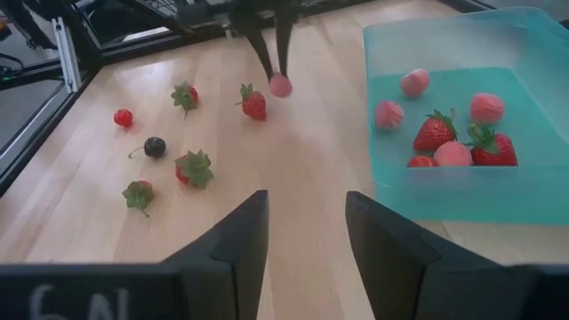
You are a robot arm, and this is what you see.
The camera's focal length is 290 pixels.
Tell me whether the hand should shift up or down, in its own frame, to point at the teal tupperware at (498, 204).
Move down.

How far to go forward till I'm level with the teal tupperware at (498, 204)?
3.3 inches ahead.

